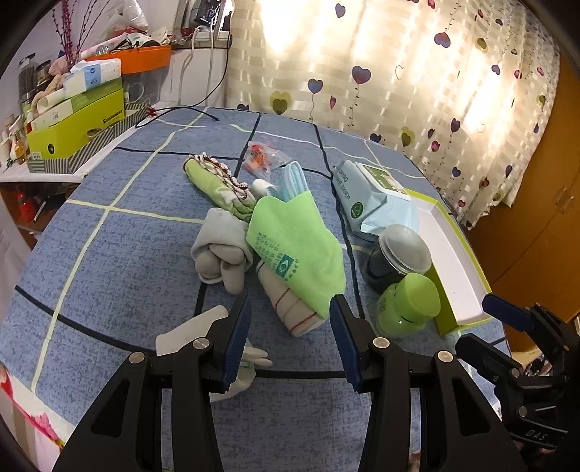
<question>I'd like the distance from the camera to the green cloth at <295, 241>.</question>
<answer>I'd estimate 17.9 centimetres.</answer>
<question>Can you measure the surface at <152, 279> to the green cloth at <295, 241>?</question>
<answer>I get 14.6 centimetres.</answer>
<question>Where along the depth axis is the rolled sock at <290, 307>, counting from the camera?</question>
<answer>Close to 17.4 centimetres.</answer>
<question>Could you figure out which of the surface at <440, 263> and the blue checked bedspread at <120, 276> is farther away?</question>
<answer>The surface at <440, 263>.</answer>
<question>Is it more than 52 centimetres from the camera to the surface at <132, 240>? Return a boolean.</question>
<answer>false</answer>
